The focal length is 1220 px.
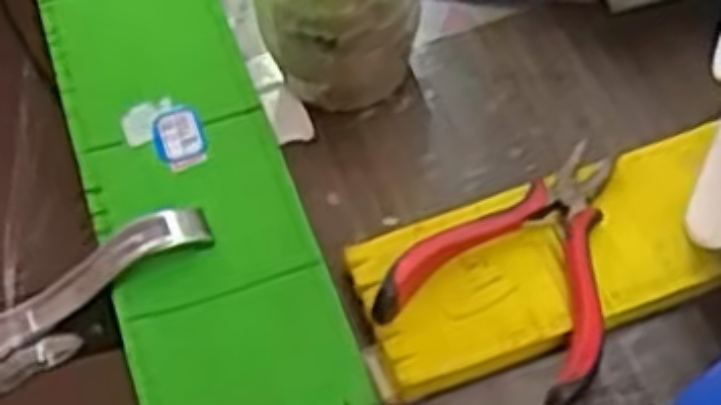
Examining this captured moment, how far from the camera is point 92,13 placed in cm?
59.7

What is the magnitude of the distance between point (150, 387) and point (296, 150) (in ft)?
0.43

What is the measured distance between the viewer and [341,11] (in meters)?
0.49

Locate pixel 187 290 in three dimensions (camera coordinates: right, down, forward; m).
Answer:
(-0.068, 0.034, 0.486)

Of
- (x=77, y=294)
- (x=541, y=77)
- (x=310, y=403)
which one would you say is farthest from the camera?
(x=541, y=77)

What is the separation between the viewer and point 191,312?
0.48m

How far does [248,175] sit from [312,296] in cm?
6.9

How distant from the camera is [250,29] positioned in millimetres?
594

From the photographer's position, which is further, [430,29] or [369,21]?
[430,29]

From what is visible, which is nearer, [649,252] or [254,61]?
[649,252]

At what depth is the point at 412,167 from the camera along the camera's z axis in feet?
1.73

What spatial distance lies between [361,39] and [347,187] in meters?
0.07

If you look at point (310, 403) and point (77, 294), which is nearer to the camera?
point (310, 403)

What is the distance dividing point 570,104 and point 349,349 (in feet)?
0.52

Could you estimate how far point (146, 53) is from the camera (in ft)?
1.86

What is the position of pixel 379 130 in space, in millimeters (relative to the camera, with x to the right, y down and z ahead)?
(9, -32, 546)

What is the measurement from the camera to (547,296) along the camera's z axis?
46.9 cm

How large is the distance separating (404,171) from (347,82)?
46 mm

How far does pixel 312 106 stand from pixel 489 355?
0.15 metres

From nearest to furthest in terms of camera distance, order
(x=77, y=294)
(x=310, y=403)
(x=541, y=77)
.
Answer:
(x=310, y=403)
(x=77, y=294)
(x=541, y=77)

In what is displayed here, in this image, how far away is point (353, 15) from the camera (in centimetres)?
49.3

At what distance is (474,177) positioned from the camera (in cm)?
52.1

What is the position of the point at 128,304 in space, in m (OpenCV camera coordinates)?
(-0.091, 0.040, 0.485)
